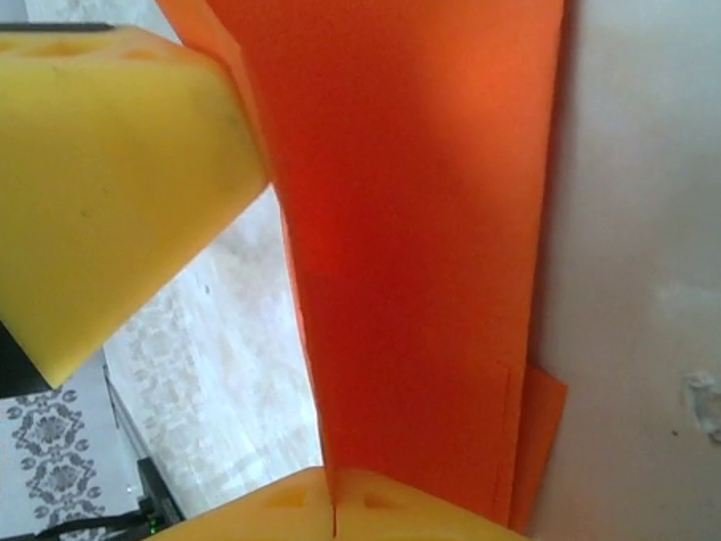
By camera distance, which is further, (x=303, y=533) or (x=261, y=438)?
(x=261, y=438)

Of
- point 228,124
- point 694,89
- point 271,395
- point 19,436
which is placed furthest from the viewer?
point 19,436

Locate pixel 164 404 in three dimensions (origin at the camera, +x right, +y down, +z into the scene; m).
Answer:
(-0.110, 0.076, 0.348)

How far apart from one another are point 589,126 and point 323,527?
5.3 centimetres

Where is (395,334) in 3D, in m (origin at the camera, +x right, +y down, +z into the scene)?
(0.005, 0.009, 0.084)

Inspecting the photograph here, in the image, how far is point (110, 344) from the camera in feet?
1.763

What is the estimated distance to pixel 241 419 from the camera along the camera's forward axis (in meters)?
0.213

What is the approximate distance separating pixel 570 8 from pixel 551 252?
2.7 centimetres

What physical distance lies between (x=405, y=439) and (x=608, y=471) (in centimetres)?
2.7

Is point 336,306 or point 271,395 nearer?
point 336,306

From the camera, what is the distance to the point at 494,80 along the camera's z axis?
0.070 metres

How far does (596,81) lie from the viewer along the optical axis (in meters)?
0.065

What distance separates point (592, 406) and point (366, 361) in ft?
0.094

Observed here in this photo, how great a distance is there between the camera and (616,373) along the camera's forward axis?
0.234 ft

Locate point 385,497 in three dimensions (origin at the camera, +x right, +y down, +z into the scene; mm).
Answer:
(3, 29, 81)

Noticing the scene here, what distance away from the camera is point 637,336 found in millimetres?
68

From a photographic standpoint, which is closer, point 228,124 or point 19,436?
point 228,124

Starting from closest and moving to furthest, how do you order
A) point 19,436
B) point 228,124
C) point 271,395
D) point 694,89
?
point 694,89
point 228,124
point 271,395
point 19,436

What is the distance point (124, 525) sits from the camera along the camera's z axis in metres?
0.399

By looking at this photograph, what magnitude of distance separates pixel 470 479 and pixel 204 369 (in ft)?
0.563

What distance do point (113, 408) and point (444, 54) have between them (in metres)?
0.675

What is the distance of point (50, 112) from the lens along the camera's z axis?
70 mm

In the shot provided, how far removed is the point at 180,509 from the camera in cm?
39.2
